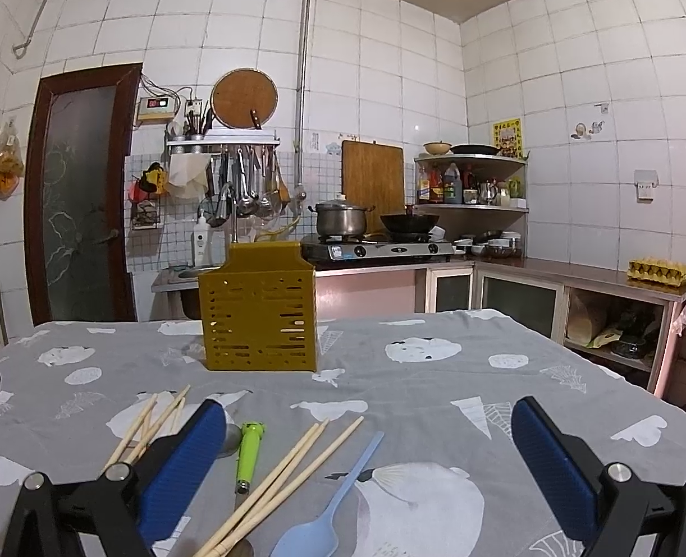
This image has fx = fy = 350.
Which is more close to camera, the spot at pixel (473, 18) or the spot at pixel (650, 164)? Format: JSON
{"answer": "spot at pixel (650, 164)"}

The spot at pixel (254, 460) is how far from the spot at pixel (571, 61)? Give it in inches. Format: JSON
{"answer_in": 96.3}

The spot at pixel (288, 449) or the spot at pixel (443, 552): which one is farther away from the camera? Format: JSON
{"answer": "spot at pixel (288, 449)"}

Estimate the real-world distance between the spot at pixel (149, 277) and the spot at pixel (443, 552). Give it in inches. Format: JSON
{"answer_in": 70.9}

